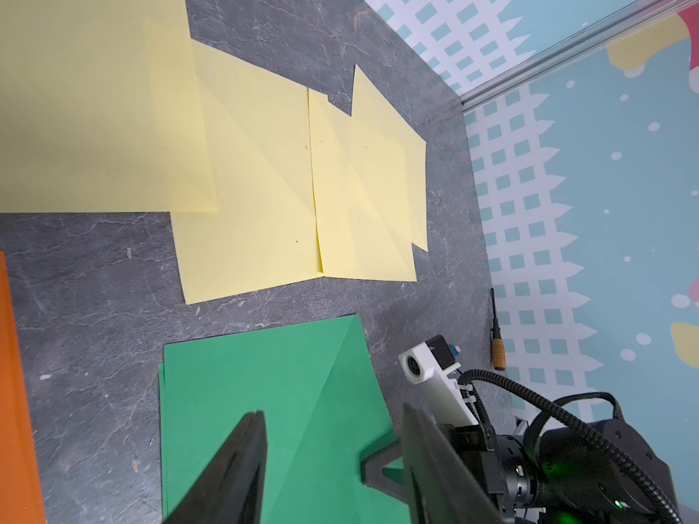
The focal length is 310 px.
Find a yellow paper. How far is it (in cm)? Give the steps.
Pixel: (247, 248)
Opposite edges: (230, 55), (250, 290)
Size in pixels = sqrt((250 - 230)^2 + (290 - 55)^2) = 236 px
Physical size ≈ 18.9 cm
Distance from the camera = focal length * physical size / size in pixels = 310 * 18.9 / 236 = 24.8 cm
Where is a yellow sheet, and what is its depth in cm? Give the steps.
Pixel: (366, 252)
Opposite edges: (353, 118), (369, 278)
Size in pixels = sqrt((369 - 353)^2 + (278 - 118)^2) = 161 px
Physical size ≈ 18.8 cm
Distance from the camera = focal length * physical size / size in pixels = 310 * 18.8 / 161 = 36.2 cm
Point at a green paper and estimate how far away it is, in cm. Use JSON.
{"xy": [299, 372], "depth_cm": 26.0}
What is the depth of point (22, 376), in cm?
14.4
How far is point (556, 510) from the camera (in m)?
0.259
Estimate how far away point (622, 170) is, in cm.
59.0
